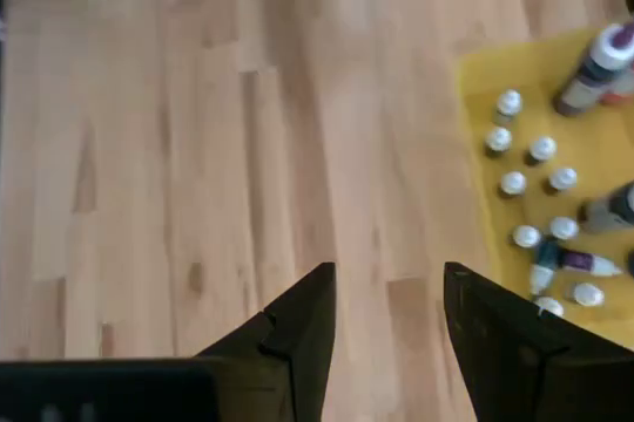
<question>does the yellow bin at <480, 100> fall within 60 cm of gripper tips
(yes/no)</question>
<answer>yes</answer>
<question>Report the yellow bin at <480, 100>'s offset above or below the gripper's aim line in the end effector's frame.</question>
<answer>up: 2.8 cm</answer>
